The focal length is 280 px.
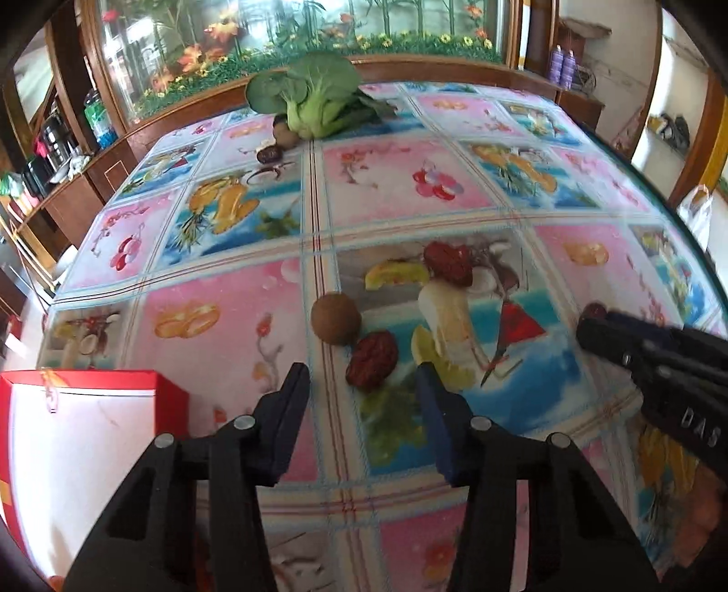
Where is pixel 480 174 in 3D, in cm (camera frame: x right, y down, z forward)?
(10.3, -10.8, 20.7)

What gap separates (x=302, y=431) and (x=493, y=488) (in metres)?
0.08

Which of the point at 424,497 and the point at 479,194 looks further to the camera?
the point at 479,194

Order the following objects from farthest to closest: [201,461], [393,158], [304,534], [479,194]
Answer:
[393,158]
[479,194]
[304,534]
[201,461]

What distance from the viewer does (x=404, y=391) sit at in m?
0.12

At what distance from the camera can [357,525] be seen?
0.09 meters

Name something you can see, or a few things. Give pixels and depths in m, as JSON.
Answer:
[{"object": "dark red date", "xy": [372, 360], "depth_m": 0.114}, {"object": "fruit-print tablecloth", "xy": [219, 319], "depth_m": 0.144}, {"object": "bok choy", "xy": [314, 100], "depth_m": 0.224}, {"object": "round brown fruit", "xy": [336, 318], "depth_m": 0.118}]

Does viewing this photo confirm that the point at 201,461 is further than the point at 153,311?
No

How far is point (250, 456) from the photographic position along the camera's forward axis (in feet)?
0.21

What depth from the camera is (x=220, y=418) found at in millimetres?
113

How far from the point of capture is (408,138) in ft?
0.82

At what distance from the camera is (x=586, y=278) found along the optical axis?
144 mm

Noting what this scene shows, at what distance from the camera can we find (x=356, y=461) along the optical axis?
102 millimetres

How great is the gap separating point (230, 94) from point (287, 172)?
0.93m

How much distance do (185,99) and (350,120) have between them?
3.287ft

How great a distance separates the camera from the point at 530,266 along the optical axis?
151 millimetres

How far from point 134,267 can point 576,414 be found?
1.042 ft

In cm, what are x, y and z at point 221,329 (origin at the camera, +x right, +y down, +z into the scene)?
(-7.7, 1.6, 14.0)
